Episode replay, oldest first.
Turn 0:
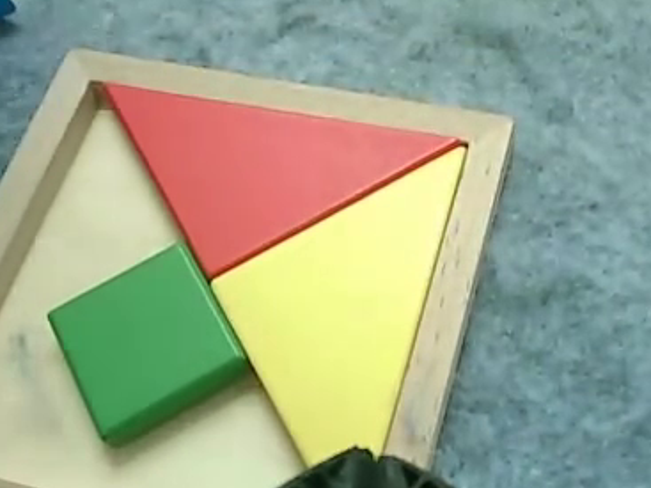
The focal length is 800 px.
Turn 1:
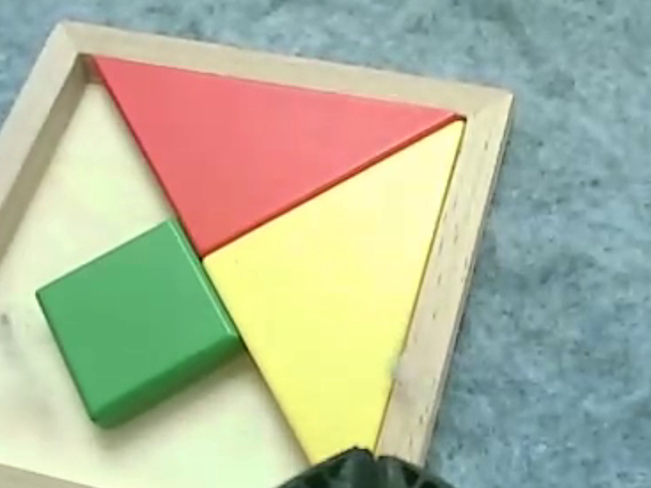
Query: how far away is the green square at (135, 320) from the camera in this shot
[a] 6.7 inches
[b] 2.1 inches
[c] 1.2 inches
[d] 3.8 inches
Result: [a]
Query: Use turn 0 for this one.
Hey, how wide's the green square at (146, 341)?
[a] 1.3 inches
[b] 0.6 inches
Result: [a]
